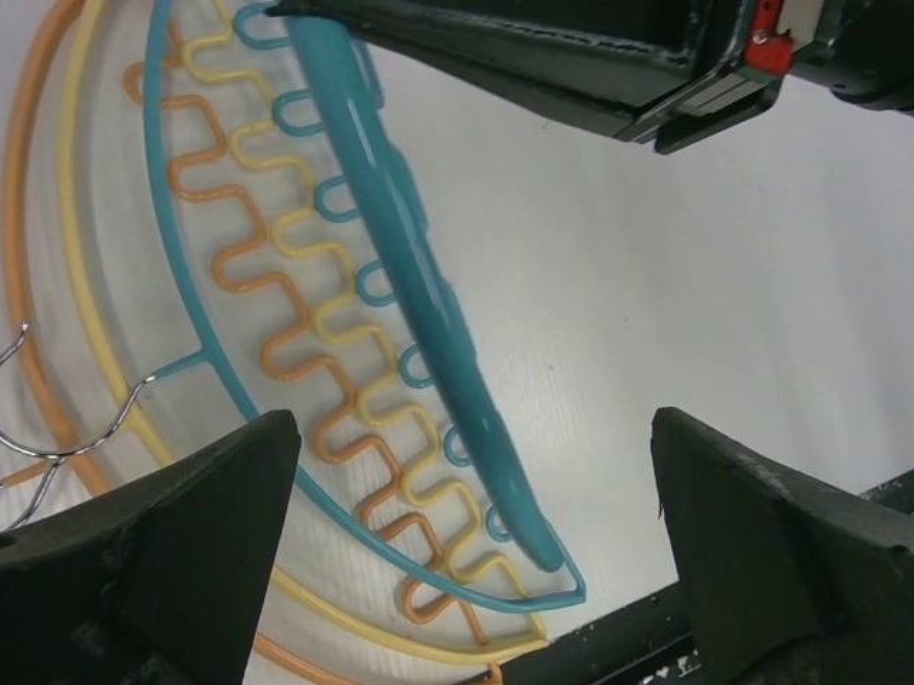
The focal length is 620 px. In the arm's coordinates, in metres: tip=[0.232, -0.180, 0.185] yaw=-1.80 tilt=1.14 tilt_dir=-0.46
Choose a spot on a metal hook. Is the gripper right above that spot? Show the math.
Metal hook: at (10, 443)
Going straight down, the gripper lands at: (472, 421)
Gap right in the picture ≈ -0.122 m
Gap up in the picture ≈ 0.001 m
Picture right, in the arm's axes = (cos(yaw), sin(yaw)) = (cos(-1.80), sin(-1.80)) = (-0.227, -0.974)
Picture up, in the arm's axes = (-sin(yaw), cos(yaw)) = (0.974, -0.227)
Move = gap right * picture right + gap up * picture up = -0.122 * (-0.227, -0.974) + 0.001 * (0.974, -0.227) = (0.029, 0.119) m
Target = tip + move = (0.232, -0.180) + (0.029, 0.119) = (0.261, -0.061) m
Distance to move = sqrt(0.029^2 + 0.119^2) = 0.122 m
Lined up (within 0.02 m)? 0.122 >= 0.02, so no
